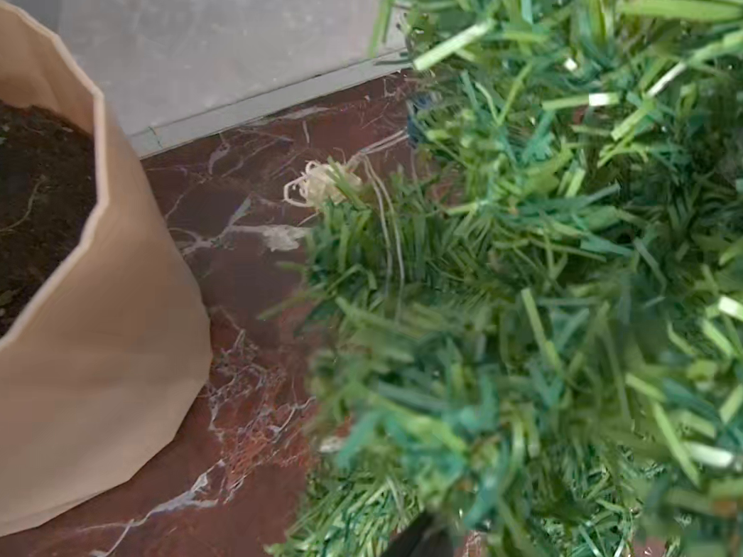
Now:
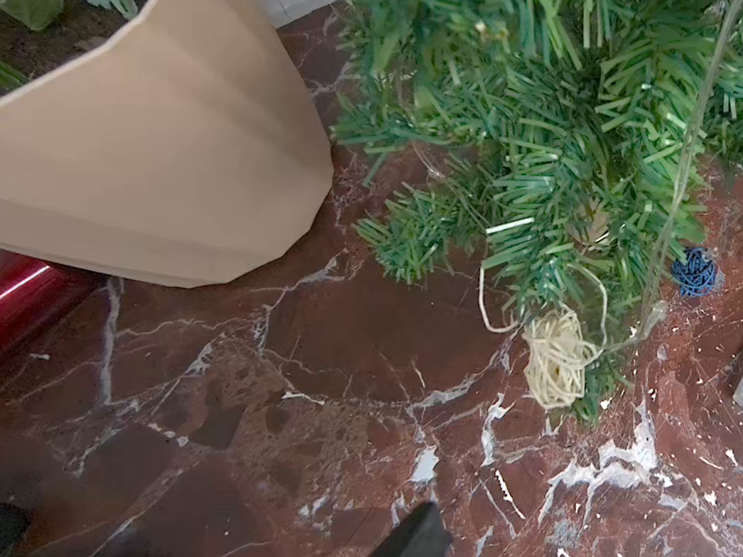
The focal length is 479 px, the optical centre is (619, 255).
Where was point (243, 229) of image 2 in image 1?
[84, 478]
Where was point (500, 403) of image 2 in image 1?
out of view
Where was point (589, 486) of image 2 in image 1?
out of view
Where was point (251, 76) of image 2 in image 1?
[139, 325]
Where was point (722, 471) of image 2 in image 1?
out of view
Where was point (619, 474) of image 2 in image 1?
out of view
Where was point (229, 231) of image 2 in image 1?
[64, 488]
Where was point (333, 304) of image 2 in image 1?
[199, 540]
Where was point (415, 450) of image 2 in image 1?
out of view
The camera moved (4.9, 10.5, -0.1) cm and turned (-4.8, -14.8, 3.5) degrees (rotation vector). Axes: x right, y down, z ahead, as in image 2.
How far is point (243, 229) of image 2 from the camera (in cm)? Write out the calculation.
Same point in image 1: (84, 478)
Lens distortion: small, but non-square pixels can throw off triangulation
Depth by eye ≈ 29.2 cm
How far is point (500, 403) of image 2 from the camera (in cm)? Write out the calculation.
Same point in image 1: out of view, so can't triangulate
Depth by eye ≈ 31.9 cm
